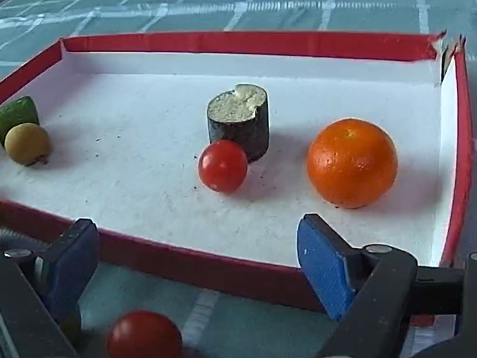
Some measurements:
Is the right half of the image free of the orange near <351, 159>?
(1) yes (2) no

2

Suppose someone exchanges the positions of the red tomato near <223, 162> and the orange near <351, 159>; where would the orange near <351, 159> sit relative to the red tomato near <223, 162> in the photo, left or right?
(1) right (2) left

2

